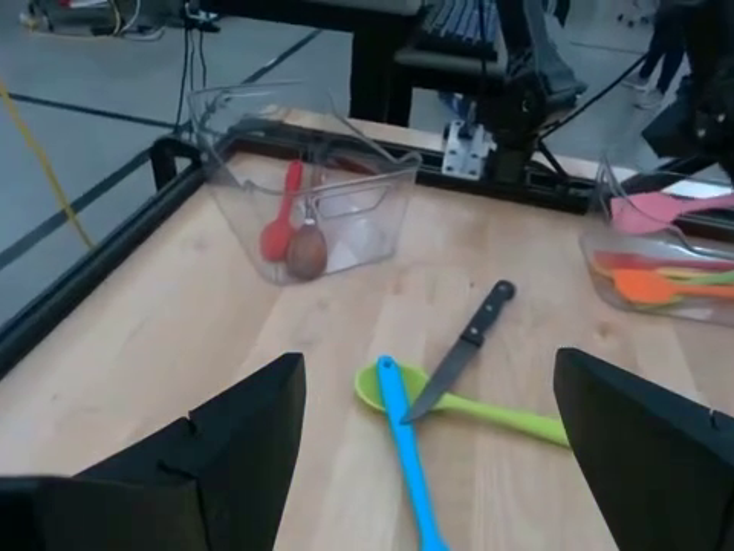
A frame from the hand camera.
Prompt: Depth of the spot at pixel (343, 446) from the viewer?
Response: Its depth is about 346 mm.

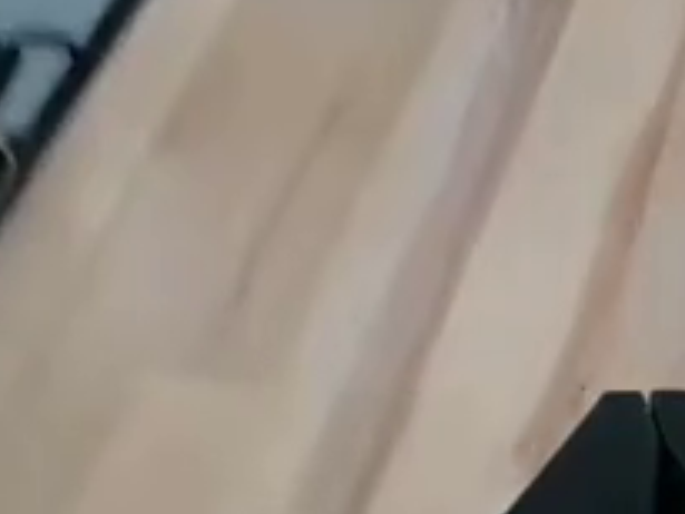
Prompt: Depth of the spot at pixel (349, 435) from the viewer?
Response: Its depth is about 311 mm.

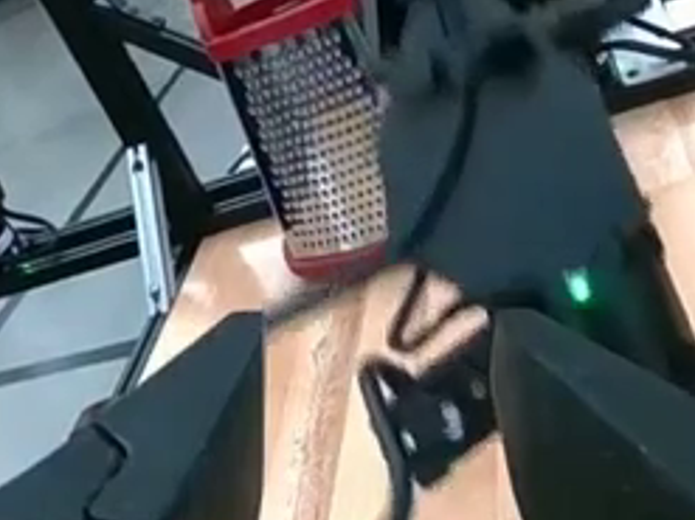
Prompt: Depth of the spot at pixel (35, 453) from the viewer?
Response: Its depth is about 2403 mm.

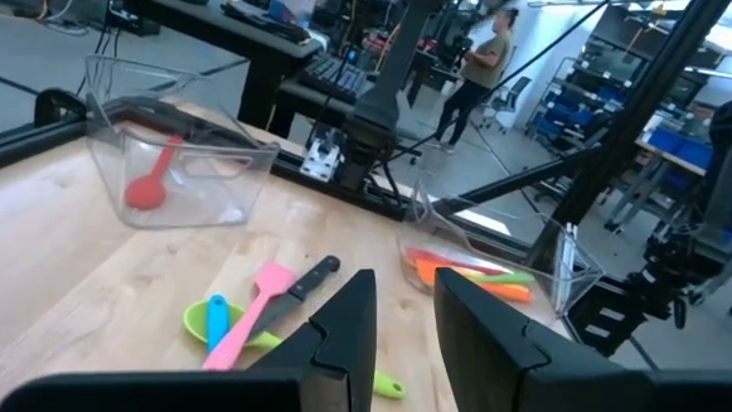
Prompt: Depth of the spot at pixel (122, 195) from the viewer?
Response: Its depth is about 410 mm.

